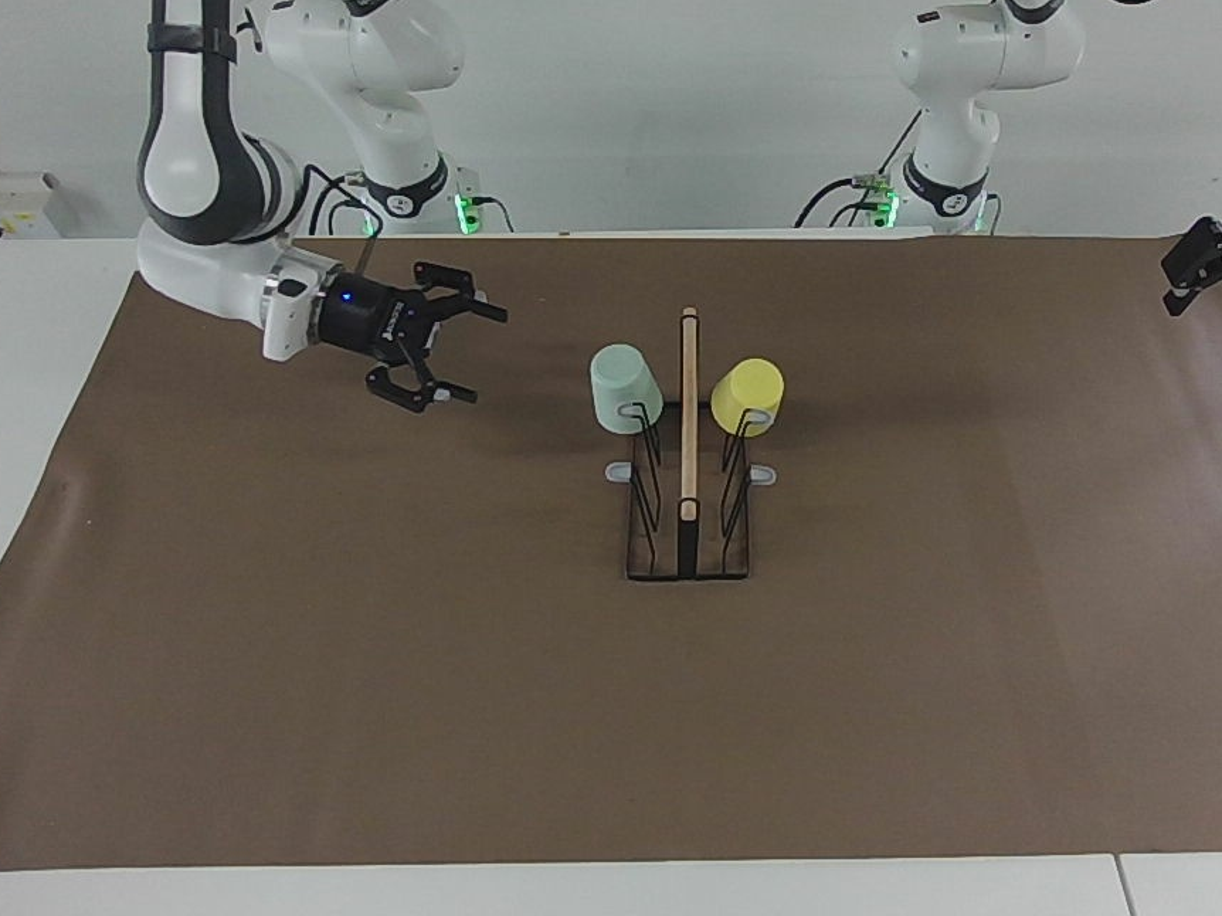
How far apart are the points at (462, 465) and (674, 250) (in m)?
0.440
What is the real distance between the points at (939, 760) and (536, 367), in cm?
64.1
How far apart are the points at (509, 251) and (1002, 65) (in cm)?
70.3
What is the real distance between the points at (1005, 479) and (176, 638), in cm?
92.1
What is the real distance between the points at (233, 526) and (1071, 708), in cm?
90.9
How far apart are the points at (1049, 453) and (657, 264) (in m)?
0.567
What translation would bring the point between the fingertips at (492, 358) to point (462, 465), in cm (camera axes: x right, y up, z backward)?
-6.5, -11.9, -13.8
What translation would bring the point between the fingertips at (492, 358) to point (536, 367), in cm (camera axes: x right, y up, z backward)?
0.7, 0.0, -22.3
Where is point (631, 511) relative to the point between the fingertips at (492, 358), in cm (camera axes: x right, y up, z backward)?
13.5, -16.8, -10.6
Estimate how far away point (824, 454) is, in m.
1.043
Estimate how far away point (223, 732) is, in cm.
84.2
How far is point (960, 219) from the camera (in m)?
1.348
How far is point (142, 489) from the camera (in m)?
0.994
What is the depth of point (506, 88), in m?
1.743
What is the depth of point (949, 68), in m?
1.123
